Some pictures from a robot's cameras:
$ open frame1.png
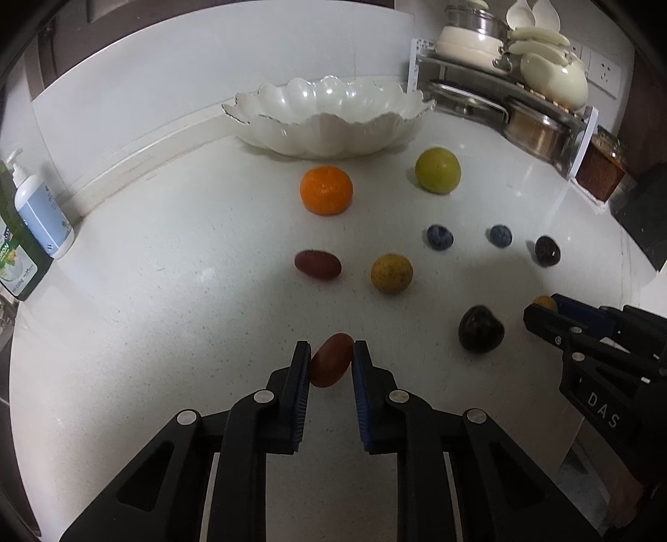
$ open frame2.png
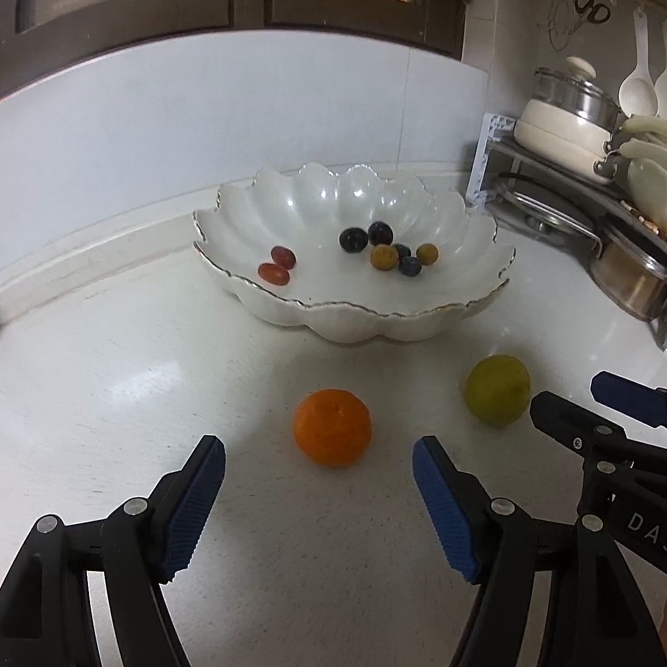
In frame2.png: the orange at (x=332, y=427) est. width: 4.5 cm.
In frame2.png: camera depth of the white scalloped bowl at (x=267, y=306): 21.5 cm.
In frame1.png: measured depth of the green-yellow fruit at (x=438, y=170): 21.2 cm.
